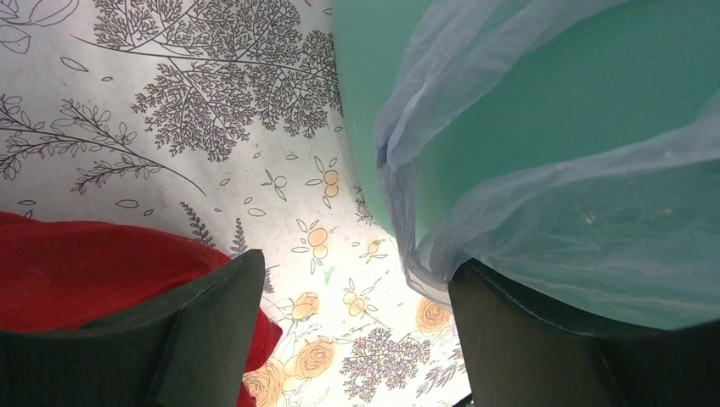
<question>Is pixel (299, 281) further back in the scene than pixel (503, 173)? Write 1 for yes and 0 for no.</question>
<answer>1</answer>
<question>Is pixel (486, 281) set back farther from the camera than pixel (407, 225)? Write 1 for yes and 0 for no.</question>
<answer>0</answer>
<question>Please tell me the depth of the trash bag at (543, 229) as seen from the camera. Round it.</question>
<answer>The trash bag at (543, 229) sits about 12 centimeters away.</answer>
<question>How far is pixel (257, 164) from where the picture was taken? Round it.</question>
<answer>Maybe 19 centimeters.</answer>
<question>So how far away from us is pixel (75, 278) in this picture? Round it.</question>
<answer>Estimated at 12 centimeters.</answer>
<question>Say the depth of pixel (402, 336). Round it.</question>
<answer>About 28 centimeters.</answer>
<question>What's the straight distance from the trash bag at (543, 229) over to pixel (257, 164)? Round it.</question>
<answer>Best guess: 14 centimeters.</answer>
